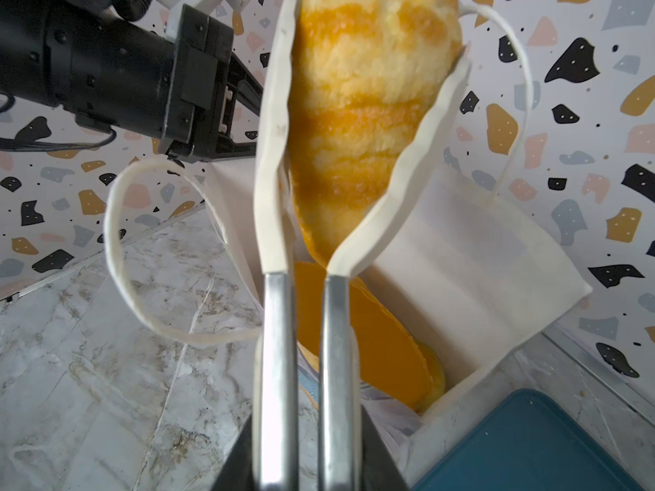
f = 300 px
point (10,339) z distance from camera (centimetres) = 40
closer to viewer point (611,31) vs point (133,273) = point (611,31)
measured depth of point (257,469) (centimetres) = 6
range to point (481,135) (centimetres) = 43
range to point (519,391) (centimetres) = 37
